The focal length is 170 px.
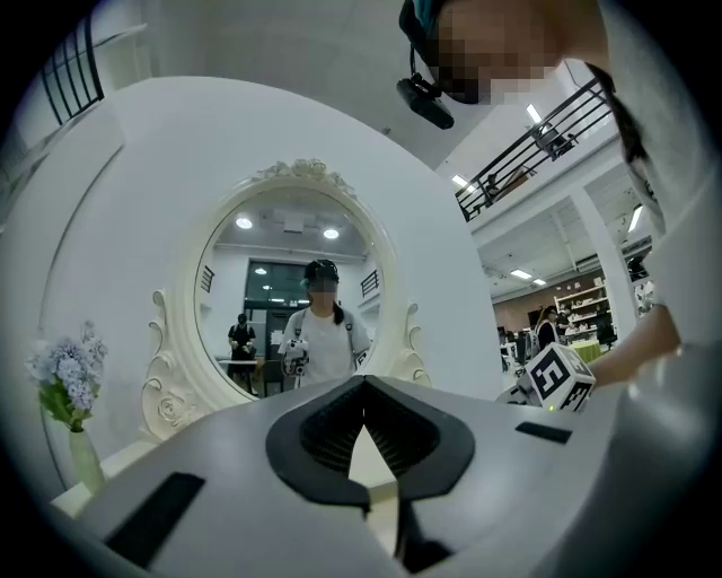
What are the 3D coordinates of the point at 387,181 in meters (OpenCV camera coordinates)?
(0.107, -0.462, 0.639)

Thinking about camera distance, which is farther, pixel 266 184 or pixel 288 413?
pixel 266 184

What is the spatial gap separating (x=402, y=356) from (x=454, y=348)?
0.787 ft

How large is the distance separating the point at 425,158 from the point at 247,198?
4.483 meters

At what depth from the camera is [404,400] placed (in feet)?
0.238

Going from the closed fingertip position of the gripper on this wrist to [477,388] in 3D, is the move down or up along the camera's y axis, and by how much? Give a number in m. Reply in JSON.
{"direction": "down", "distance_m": 0.310}

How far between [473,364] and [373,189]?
74.3 centimetres

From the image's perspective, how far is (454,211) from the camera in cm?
86.5

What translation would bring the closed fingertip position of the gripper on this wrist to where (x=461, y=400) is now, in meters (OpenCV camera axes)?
(0.038, -0.002, -0.045)

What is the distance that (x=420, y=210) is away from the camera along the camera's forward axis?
67.2 centimetres

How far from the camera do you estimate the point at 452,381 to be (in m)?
0.463

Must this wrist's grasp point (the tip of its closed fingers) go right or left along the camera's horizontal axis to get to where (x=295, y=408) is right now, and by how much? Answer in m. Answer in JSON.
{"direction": "left", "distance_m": 0.038}

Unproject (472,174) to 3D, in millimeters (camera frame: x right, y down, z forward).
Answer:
(2638, -2801, 3195)

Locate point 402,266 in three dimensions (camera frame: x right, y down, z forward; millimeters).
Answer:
(118, -70, 491)

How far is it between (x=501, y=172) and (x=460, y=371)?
3.540 meters

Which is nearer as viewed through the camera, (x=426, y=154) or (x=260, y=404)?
(x=260, y=404)

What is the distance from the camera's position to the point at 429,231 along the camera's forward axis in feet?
2.116

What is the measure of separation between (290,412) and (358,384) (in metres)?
0.047

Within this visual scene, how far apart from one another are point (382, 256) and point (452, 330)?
343 millimetres

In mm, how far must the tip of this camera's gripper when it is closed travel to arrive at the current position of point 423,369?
365

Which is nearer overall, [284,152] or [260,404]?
[260,404]

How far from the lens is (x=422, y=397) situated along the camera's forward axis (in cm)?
7.3

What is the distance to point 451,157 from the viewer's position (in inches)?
118.66

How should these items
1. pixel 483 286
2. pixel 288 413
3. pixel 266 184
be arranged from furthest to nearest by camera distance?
1. pixel 483 286
2. pixel 266 184
3. pixel 288 413

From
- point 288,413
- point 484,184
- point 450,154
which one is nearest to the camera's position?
point 288,413

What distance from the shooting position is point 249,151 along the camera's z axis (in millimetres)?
414

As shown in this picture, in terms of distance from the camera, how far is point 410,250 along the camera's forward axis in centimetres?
54.6
